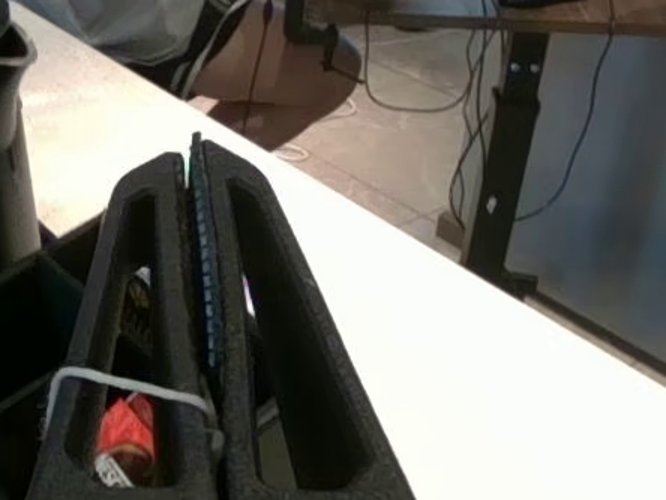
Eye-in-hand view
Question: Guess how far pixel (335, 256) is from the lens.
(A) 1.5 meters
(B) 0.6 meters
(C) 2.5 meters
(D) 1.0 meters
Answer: (B)

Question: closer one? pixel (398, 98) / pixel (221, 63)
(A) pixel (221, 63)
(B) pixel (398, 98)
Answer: (A)

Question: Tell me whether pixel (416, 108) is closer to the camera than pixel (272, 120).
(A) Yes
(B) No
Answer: (B)

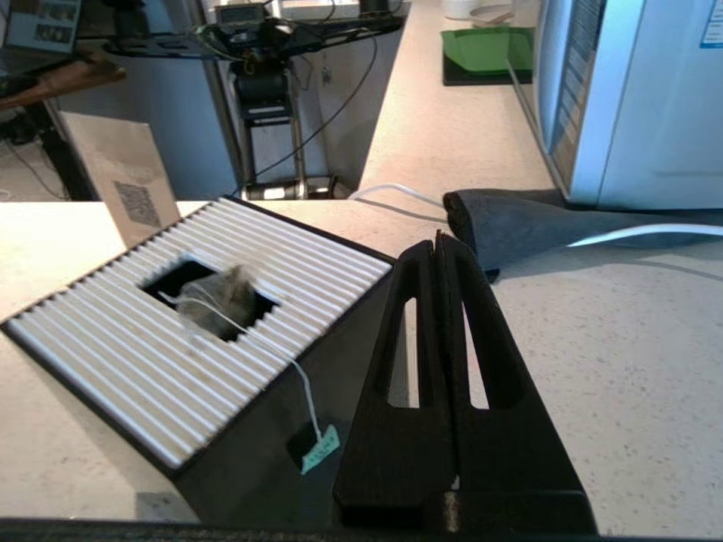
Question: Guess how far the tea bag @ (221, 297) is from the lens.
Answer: 0.2 meters

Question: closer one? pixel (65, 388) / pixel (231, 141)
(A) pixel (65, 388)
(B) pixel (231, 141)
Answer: (A)

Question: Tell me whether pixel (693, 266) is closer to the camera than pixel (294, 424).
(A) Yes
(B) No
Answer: (B)

